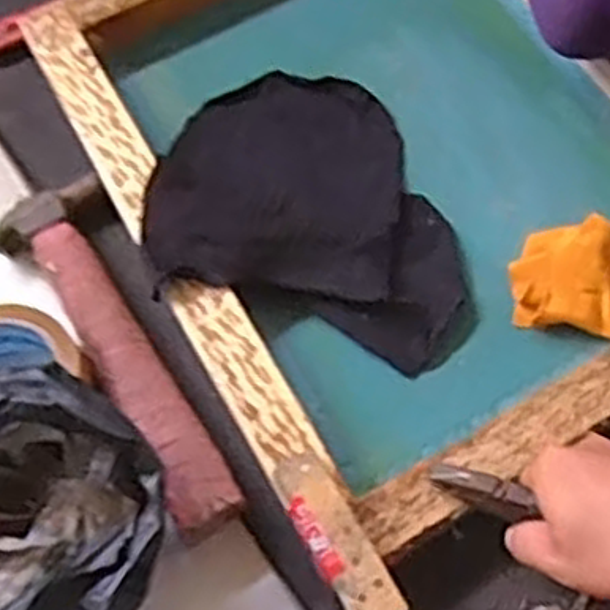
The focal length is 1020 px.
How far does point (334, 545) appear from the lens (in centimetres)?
56.4

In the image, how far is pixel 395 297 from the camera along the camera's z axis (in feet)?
2.16

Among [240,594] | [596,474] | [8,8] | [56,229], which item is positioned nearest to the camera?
[596,474]

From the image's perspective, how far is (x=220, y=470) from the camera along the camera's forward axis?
0.61 meters

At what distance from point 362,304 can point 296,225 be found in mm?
68

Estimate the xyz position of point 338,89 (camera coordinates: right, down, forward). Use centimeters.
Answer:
(2.4, -15.6, 73.0)

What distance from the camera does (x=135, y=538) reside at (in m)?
0.53

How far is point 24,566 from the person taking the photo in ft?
1.84

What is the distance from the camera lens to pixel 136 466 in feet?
1.76

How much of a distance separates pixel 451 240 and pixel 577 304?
9.8 cm

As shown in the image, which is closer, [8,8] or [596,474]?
[596,474]

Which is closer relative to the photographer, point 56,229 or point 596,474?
point 596,474

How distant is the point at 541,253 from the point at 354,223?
0.408 feet

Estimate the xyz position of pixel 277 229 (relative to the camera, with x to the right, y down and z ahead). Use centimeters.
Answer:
(-1.7, -4.9, 66.5)

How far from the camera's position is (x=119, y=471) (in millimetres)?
540

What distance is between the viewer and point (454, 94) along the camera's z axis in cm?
72.6

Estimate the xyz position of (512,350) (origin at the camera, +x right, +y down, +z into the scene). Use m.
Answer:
(0.132, 0.029, 0.642)

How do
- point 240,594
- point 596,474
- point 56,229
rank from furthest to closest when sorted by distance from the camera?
point 56,229 → point 240,594 → point 596,474

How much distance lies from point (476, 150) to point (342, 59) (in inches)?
4.73

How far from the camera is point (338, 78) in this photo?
28.83 inches

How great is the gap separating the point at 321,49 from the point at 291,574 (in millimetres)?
365

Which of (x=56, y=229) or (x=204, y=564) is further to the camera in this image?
(x=56, y=229)

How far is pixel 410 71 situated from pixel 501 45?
78 mm
